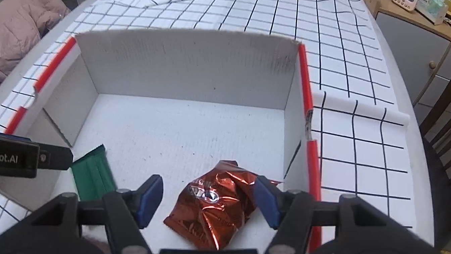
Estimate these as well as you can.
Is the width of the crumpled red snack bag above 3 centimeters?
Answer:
yes
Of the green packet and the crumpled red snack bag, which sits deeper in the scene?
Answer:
the green packet
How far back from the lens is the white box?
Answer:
29.6 centimeters
